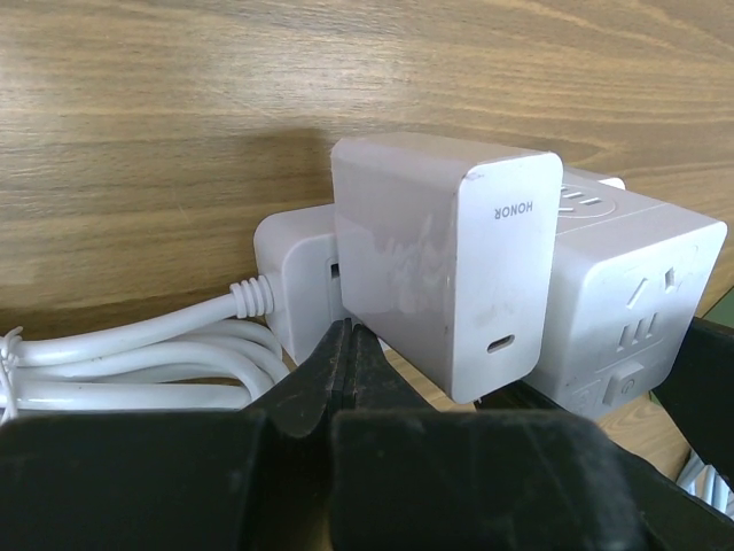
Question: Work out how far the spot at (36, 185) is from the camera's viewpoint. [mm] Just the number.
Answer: 123

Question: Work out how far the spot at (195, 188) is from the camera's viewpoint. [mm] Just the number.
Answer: 142

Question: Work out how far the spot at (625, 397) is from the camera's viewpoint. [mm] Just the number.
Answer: 134

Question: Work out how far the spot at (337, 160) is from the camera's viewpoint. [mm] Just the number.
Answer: 118

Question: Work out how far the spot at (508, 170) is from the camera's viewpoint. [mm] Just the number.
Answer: 84

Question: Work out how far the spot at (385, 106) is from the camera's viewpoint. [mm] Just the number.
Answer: 162

